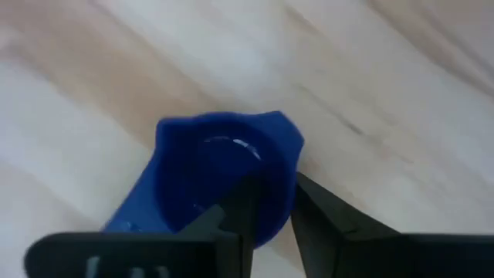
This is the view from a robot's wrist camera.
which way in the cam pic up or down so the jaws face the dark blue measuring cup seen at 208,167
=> up
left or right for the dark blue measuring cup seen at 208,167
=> left
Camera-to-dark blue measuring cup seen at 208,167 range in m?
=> around 0.097 m
